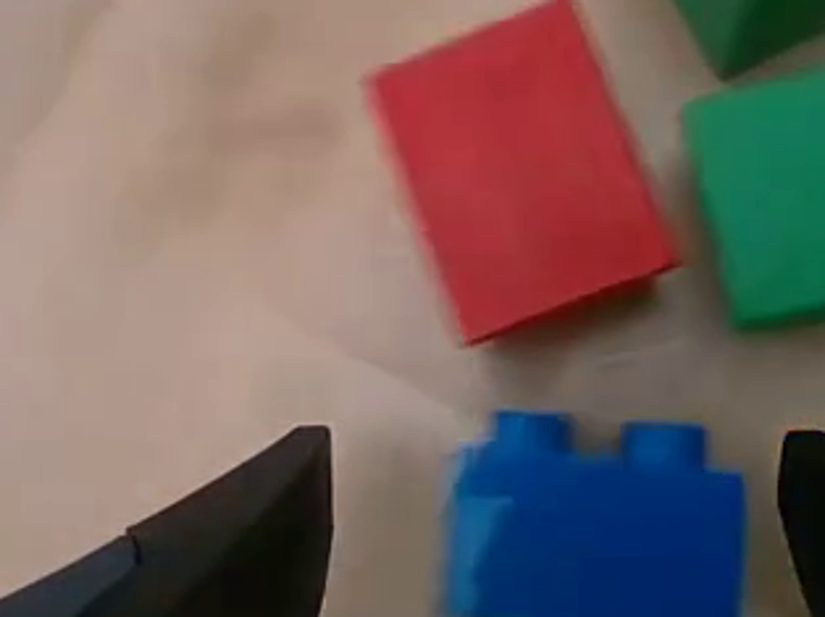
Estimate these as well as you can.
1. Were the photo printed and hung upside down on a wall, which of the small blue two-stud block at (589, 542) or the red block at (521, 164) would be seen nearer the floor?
The red block
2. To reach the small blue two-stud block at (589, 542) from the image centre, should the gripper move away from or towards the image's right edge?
Towards
